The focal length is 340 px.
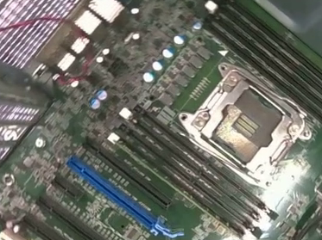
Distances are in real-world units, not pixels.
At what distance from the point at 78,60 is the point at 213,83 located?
0.118 metres

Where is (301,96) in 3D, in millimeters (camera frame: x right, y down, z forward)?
(126, -21, 292)

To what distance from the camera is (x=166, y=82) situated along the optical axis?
30.2cm

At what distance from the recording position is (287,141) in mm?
291

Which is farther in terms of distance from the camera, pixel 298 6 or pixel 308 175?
pixel 308 175

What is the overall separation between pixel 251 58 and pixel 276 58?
0.078 feet

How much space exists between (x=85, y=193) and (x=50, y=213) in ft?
0.112

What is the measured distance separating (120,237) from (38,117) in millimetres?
126

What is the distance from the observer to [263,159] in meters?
0.292

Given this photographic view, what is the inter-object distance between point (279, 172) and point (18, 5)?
235 mm

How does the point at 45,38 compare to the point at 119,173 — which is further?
the point at 119,173

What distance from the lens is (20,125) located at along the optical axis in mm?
285

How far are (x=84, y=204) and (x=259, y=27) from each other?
219 millimetres

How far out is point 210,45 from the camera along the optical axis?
0.990 feet

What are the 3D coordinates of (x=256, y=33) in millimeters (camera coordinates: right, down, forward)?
(84, -78, 296)

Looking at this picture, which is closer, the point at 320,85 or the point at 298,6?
the point at 298,6

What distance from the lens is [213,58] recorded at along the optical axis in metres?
0.301

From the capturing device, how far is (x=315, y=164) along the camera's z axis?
0.292 metres

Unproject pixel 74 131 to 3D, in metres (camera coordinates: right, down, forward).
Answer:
(-0.074, 0.010, 0.306)

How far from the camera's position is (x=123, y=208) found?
0.294 metres

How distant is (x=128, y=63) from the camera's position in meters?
0.306
